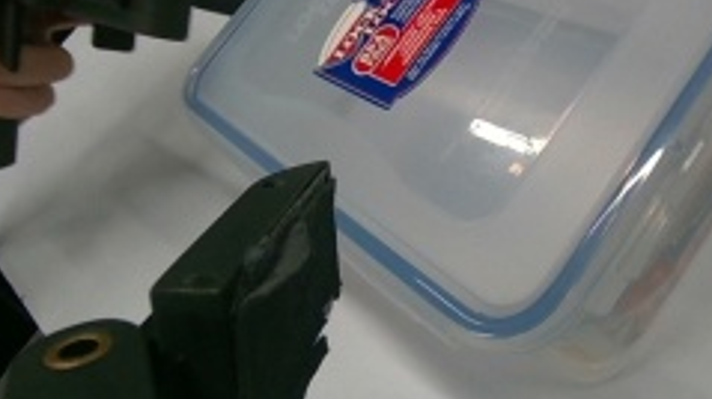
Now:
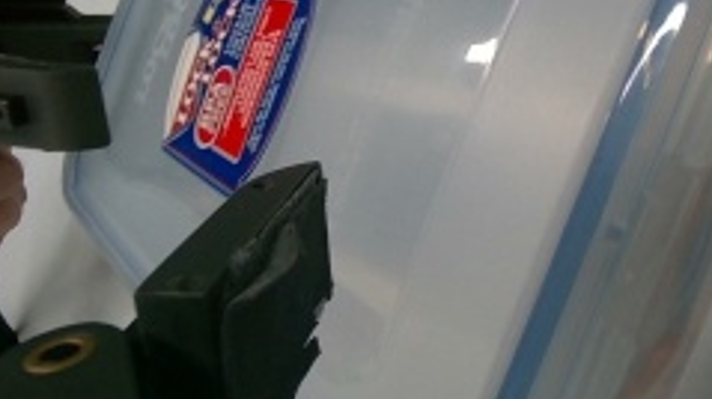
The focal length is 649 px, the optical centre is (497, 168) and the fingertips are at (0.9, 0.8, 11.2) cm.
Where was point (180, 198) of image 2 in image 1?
[328, 108]
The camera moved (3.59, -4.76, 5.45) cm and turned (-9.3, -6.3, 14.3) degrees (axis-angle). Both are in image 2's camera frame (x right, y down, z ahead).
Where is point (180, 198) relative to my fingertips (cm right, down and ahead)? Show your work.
In image 1: (328, 108)
Lens distortion: small
Without the rotation = (328, 108) rotated by (9.3, 6.3, -14.3) degrees = (376, 38)
Disparity in x = 376 − 180 = 196 px
Pixels from centre = 376 − 497 = -121 px
Depth = (focal length × move right − pixels from centre × move ahead) / disparity = (649 × 3.59 − (-121) × 5.45) / 196 = (2329.91 − (-659.45)) / 196 = 2989.36 / 196 = 15.3 cm
Right of the camera = (x − centre x) × depth / focal length = (180 − 497) × 15.3 / 649 = -7.5 cm
Down from the camera = (y − centre y) × depth / focal length = (198 − 168) × 15.3 / 649 = 0.7 cm
From the fingertips = (right, down, depth) − fingertips = (-7.5, 0.7, 15.3) − (0.9, 0.8, 11.2) = (-8.4, -0.1, 4.1) cm
Between the fingers? no
